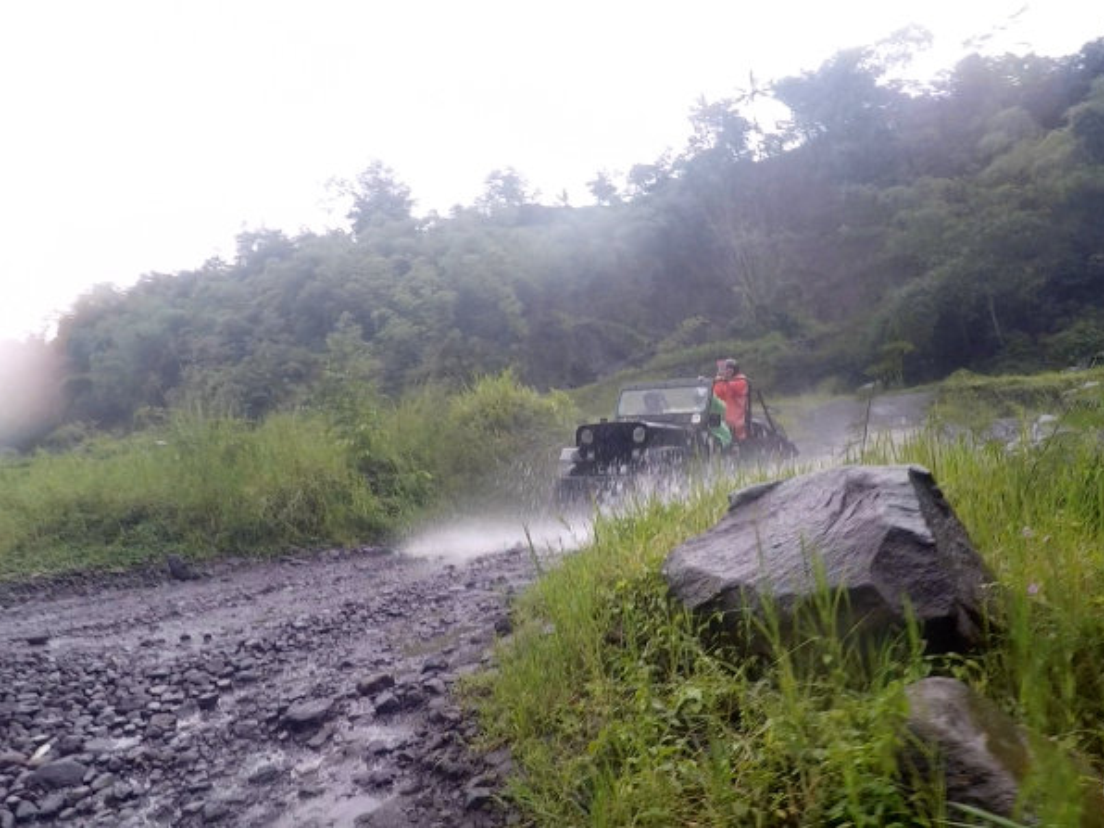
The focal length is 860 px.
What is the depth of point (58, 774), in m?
3.504
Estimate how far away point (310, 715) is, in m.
3.879
